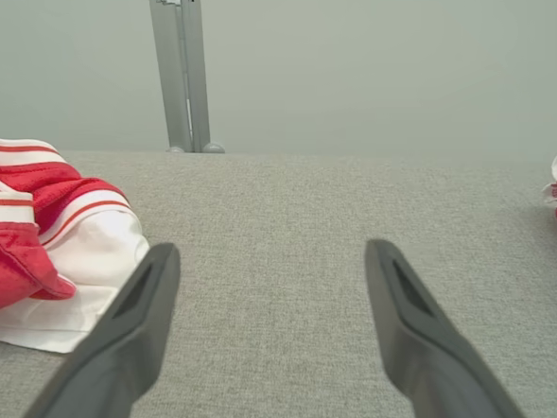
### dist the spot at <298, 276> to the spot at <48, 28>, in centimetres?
64.3

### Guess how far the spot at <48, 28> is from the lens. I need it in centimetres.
70.8

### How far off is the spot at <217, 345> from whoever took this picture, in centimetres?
24.1

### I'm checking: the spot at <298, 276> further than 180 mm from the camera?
Yes.

